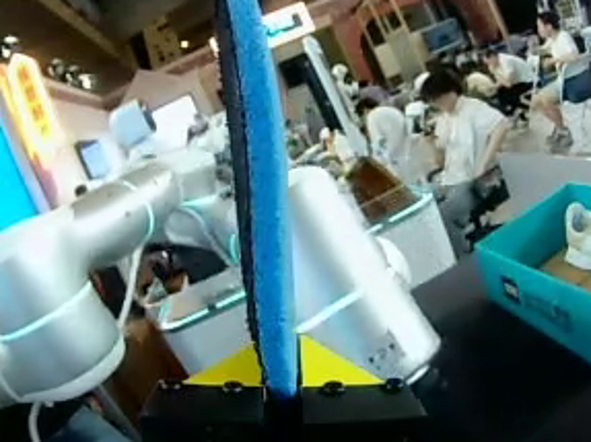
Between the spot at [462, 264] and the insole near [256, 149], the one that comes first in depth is the insole near [256, 149].
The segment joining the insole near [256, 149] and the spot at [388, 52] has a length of 22.9 ft.
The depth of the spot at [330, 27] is 21.7 ft.
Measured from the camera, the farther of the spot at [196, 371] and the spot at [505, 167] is the spot at [505, 167].
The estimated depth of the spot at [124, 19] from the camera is 20.8 ft.
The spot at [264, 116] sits 0.3 ft from the camera.
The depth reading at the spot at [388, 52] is 20.9 ft.
